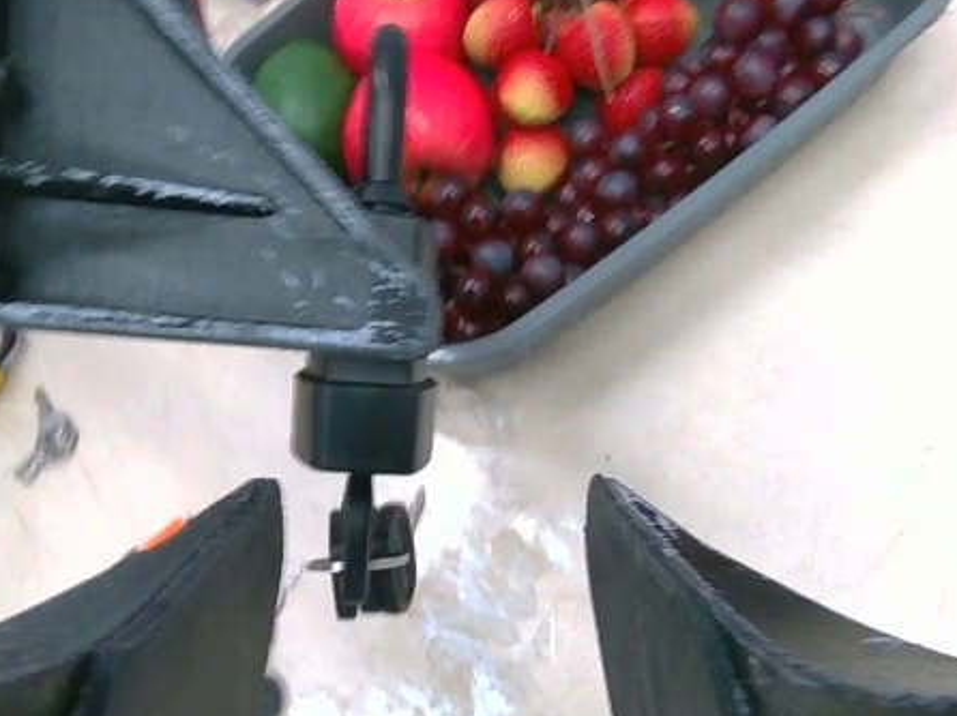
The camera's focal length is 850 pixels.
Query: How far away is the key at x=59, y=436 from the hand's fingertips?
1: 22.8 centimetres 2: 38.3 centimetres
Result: 2: 38.3 centimetres
